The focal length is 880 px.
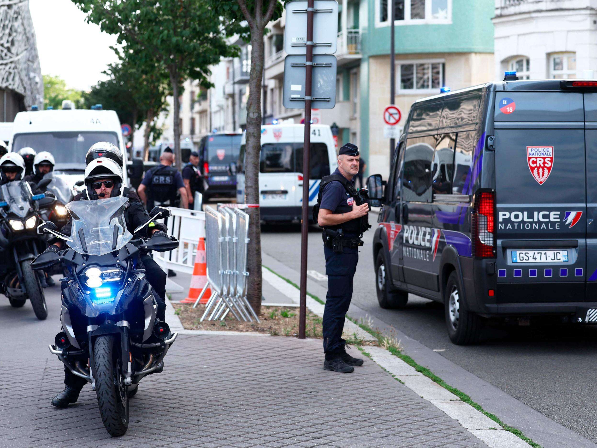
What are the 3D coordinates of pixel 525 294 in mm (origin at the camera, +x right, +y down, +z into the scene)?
(1977, 617, 7706)

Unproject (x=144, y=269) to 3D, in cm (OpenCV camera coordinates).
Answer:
(-95, 28, 540)

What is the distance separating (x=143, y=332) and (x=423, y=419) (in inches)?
72.4

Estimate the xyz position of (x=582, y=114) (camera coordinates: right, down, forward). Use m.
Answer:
(2.52, -0.97, 7.84)

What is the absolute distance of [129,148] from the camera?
64322mm

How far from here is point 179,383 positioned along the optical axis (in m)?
6.50

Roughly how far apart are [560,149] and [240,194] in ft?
52.8

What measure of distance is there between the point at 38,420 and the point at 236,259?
3.71 meters

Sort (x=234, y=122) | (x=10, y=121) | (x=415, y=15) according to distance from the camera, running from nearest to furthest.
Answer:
(x=415, y=15) → (x=10, y=121) → (x=234, y=122)

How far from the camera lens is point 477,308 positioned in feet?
25.5

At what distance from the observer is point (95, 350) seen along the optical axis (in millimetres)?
4972

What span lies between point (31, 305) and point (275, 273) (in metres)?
4.75

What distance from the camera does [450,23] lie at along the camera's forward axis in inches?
1519

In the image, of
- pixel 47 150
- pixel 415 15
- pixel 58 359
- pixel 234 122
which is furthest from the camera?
pixel 234 122

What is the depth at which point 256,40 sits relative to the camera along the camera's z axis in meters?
9.10

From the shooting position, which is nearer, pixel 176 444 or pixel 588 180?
pixel 176 444

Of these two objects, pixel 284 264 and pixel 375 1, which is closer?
pixel 284 264

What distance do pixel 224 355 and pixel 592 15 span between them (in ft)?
72.3

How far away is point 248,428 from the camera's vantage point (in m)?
5.32

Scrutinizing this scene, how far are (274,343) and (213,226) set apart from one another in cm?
172

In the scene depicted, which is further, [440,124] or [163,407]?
[440,124]

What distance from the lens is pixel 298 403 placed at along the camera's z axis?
19.4 feet

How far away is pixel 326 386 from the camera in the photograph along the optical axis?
645cm
